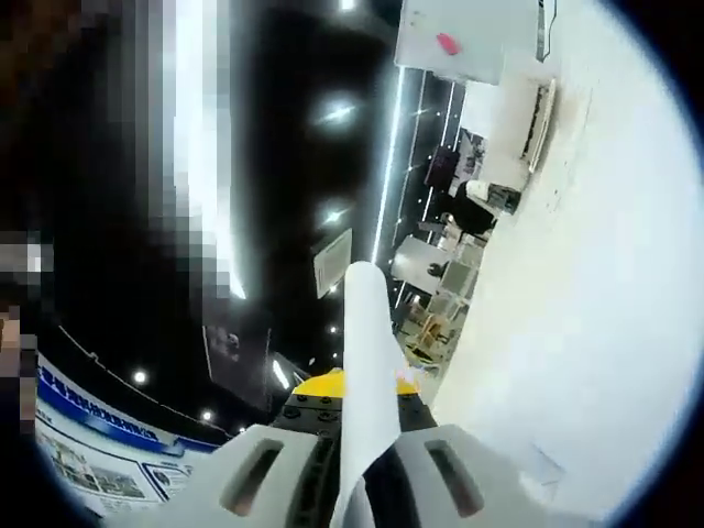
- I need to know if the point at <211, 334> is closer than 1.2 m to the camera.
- yes
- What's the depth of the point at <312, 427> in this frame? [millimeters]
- 66 mm
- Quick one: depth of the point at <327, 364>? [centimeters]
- 513.3 cm
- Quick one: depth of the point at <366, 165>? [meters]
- 3.597 m
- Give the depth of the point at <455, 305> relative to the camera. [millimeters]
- 3280 mm
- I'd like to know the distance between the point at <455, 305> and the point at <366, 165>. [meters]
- 2.663 m
